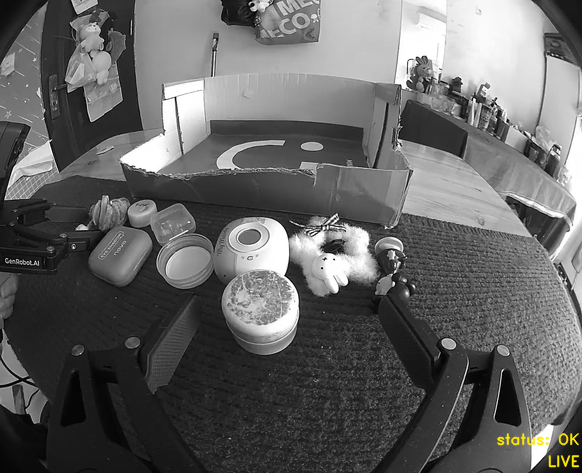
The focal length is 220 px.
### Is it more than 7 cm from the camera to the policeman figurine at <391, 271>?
yes

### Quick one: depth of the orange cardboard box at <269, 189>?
16.4 cm

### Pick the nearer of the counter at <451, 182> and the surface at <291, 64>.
the counter at <451, 182>

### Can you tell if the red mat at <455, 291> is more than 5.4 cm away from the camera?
yes

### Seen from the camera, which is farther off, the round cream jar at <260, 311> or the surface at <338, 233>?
the surface at <338, 233>

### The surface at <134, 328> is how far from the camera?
10.8 cm

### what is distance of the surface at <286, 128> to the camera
33.1 cm

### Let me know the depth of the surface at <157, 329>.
7.2 cm

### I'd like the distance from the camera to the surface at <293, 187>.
15.9 cm

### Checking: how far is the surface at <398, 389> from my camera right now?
8.6 cm

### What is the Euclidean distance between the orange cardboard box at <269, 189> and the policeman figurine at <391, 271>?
10.4 cm

